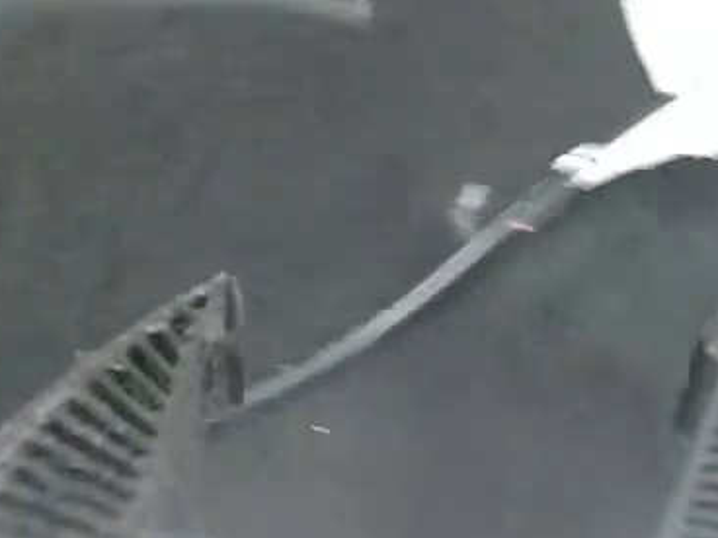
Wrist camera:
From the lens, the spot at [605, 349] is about 22.0 cm away.
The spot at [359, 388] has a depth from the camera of 20.6 cm.
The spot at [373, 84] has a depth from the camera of 21.5 cm.
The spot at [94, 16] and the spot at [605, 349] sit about 14.6 cm from each other.
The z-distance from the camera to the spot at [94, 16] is 20.2 cm.
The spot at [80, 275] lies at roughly 19.5 cm from the camera.
